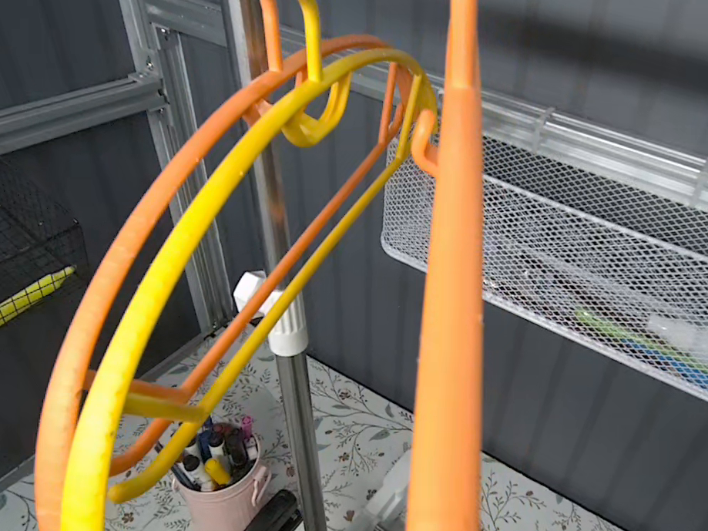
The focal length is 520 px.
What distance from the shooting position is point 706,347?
14.13 inches

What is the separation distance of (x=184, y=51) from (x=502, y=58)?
453mm

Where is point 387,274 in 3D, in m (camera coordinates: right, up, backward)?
(0.049, -0.014, -0.697)

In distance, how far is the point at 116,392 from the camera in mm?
176

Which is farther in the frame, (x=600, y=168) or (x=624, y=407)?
(x=624, y=407)

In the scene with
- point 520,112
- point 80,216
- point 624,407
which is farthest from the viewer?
point 80,216

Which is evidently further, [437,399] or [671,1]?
[671,1]

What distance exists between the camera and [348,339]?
2.659 feet

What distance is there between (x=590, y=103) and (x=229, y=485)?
51.5cm

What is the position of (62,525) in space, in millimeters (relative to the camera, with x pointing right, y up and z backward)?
(-91, -78, -174)

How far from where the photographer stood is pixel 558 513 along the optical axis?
2.071 feet

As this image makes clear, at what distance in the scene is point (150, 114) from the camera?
0.799m

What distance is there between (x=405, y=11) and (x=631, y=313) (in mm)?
333

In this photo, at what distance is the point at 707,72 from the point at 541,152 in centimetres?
13.6

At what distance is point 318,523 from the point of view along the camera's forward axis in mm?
471

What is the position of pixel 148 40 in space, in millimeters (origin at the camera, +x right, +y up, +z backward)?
(-248, 258, -750)

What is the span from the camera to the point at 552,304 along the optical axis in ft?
1.372

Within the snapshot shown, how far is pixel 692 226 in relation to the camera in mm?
394

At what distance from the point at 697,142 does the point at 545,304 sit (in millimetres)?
170

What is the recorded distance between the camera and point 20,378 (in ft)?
2.496

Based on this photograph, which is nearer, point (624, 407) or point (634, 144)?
point (634, 144)

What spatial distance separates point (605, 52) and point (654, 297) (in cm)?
18.9

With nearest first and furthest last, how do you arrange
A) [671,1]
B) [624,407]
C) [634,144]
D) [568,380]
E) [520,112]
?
[671,1] < [634,144] < [520,112] < [624,407] < [568,380]
